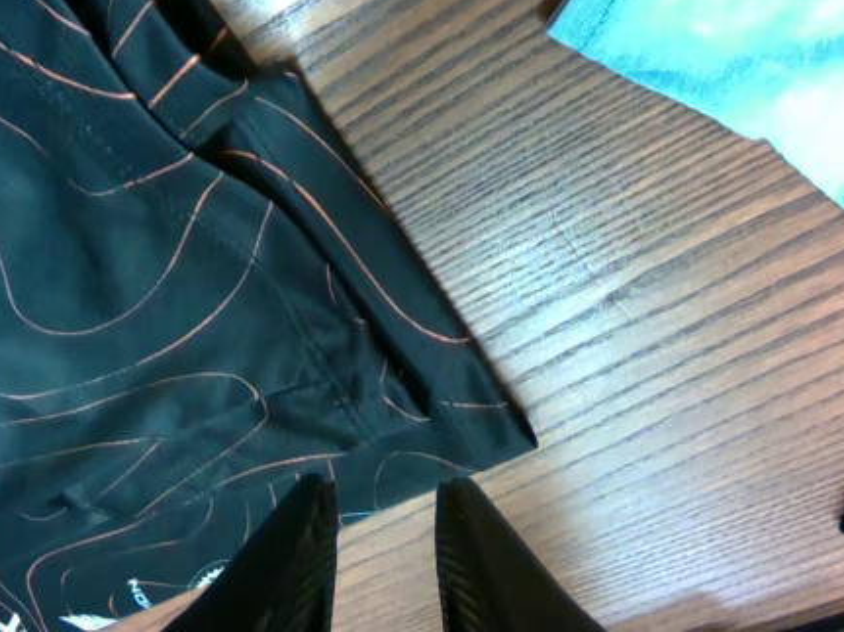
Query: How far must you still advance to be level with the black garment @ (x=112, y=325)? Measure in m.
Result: 0.084
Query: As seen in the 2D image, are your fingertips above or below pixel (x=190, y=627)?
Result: Above
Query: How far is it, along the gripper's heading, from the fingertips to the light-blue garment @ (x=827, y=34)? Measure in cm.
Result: 7.8
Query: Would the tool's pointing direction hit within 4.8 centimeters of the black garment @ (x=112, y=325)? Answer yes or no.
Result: No
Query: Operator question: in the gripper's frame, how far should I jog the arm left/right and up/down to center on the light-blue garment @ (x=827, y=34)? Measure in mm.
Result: 98 to the right / 62 up
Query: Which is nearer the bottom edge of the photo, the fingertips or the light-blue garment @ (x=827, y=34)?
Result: The fingertips
